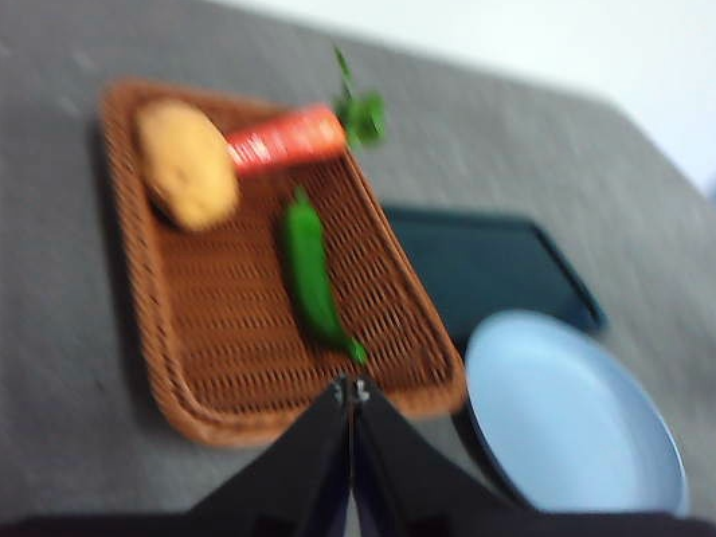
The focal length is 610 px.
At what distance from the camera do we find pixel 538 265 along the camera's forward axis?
2.080 ft

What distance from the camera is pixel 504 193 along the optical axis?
710 mm

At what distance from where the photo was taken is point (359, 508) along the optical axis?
0.112m

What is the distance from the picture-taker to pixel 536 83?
1.030 metres

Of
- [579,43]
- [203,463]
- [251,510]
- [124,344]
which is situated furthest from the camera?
[579,43]

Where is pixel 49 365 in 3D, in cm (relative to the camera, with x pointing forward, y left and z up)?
(33.4, 16.9, -5.3)

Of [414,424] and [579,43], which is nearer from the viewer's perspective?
[414,424]

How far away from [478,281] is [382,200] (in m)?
0.119

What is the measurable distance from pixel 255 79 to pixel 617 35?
70.7cm

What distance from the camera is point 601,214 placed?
79.4 cm

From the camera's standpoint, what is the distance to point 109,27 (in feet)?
1.881

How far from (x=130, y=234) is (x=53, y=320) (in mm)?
71

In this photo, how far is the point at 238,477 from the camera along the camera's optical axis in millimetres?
87

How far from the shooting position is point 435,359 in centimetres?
39.6

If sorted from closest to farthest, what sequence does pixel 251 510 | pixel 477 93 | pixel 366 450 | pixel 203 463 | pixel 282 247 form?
pixel 251 510 < pixel 366 450 < pixel 203 463 < pixel 282 247 < pixel 477 93

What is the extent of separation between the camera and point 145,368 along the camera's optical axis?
0.358m

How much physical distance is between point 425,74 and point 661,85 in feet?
1.957

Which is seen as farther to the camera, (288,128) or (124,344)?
(288,128)

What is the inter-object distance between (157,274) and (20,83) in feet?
0.825

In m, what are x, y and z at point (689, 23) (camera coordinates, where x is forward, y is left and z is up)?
(1.069, -0.573, 0.424)

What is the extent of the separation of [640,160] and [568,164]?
0.226 meters

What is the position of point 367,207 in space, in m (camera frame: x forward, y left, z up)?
(0.466, -0.007, 0.047)

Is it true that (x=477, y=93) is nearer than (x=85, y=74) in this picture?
No
